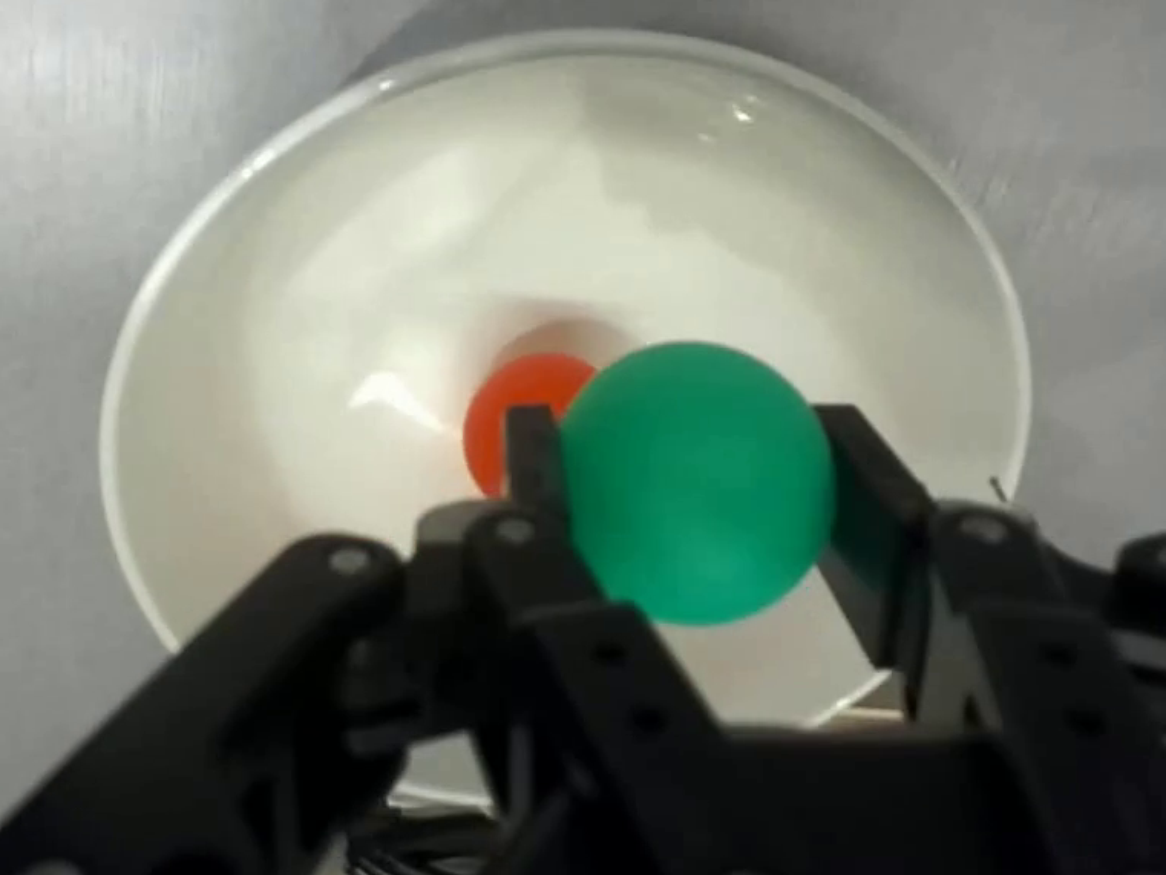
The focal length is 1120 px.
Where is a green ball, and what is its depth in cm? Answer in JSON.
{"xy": [699, 485], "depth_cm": 15.0}
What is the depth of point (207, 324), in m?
0.217
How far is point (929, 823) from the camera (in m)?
0.087
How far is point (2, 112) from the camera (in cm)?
24.5
